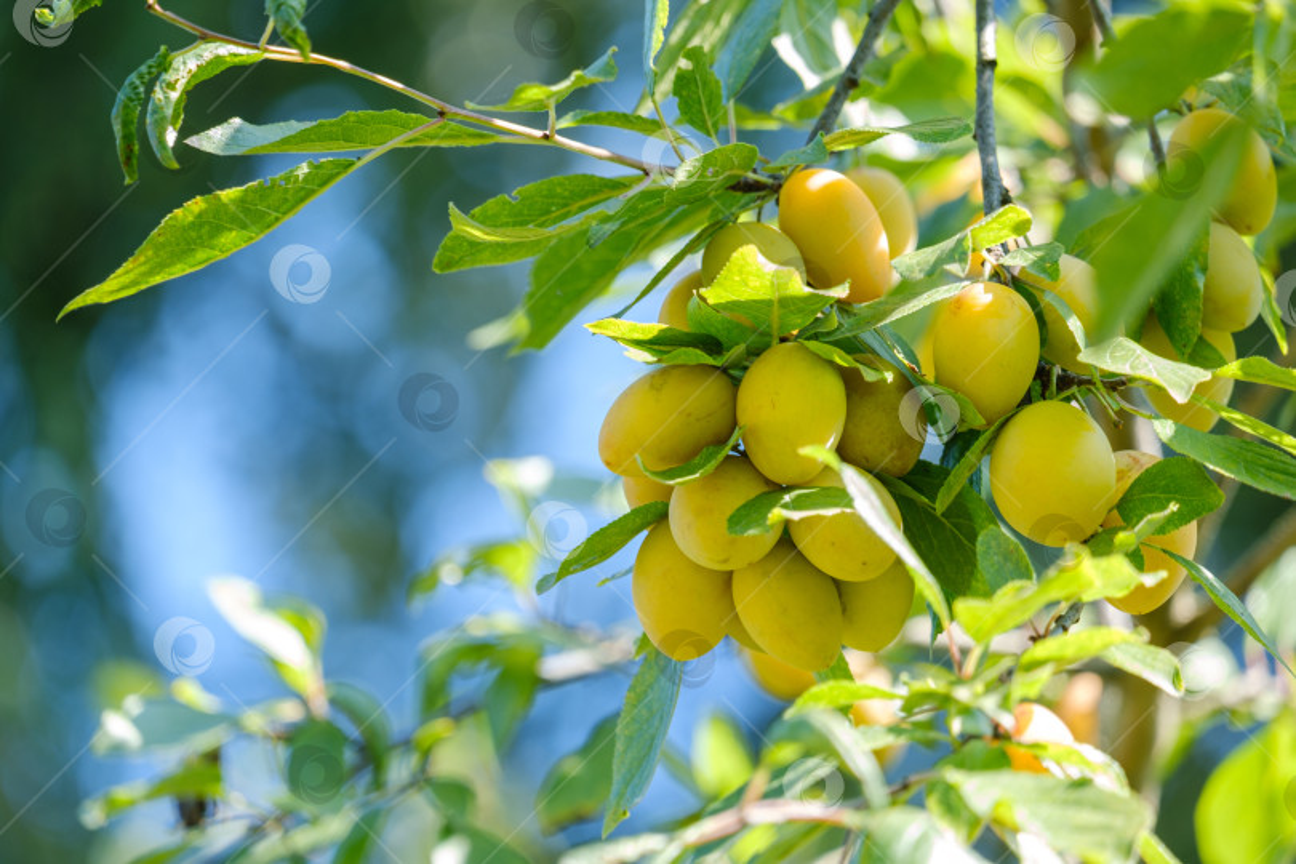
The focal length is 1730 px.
> longest dimension the narrow green leaf at (216, 229)
About 7.4 cm.
> What's the distance between the narrow green leaf at (216, 229) and the cluster of plums at (882, 426)?
~15.5 cm
> The green leaf at (335, 133) length?
Around 7.3 cm long.
> What's the actual width across the cluster of plums?
Around 15.4 cm across.
